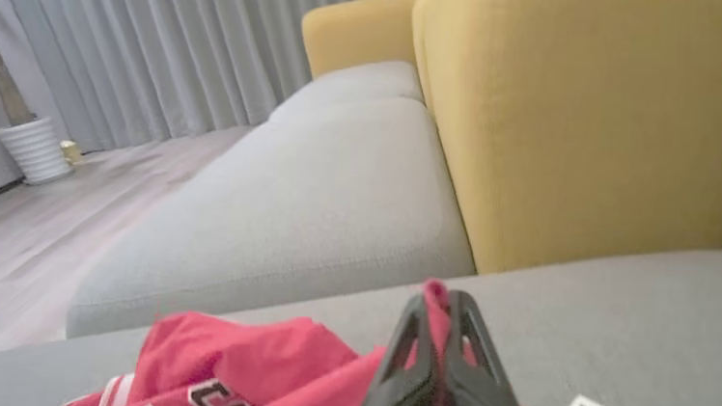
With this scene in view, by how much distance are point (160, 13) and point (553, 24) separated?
12.324 ft

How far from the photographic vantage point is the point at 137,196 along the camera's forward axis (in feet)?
8.237

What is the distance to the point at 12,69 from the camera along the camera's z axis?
11.614 feet

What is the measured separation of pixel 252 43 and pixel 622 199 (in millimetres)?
3560

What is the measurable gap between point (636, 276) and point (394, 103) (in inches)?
45.51

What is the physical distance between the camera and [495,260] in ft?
1.859

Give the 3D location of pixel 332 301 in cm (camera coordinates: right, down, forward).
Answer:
(-2.7, 9.5, 45.8)

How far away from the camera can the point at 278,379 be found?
0.931ft

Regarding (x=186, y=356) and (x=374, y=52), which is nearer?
(x=186, y=356)

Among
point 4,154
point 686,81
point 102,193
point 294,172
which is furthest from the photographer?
point 4,154

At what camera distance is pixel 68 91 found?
12.924 feet

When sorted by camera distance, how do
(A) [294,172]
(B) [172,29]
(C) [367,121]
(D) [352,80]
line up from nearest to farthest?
(A) [294,172], (C) [367,121], (D) [352,80], (B) [172,29]

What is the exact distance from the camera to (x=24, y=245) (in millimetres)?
2162

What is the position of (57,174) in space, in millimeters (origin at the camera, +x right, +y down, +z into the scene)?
(-1937, -168, 3411)

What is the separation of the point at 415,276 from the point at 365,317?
0.651 ft

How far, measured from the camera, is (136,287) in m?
0.664

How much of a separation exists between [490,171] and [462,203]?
0.159 m

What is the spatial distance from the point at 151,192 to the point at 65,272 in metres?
0.825

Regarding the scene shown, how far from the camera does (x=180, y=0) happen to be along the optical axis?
3.661 meters

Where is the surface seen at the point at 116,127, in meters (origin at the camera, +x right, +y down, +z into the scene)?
(-1.833, -0.549, 4.018)

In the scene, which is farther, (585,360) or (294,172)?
(294,172)

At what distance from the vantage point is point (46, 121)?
3357 mm

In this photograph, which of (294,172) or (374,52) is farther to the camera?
(374,52)
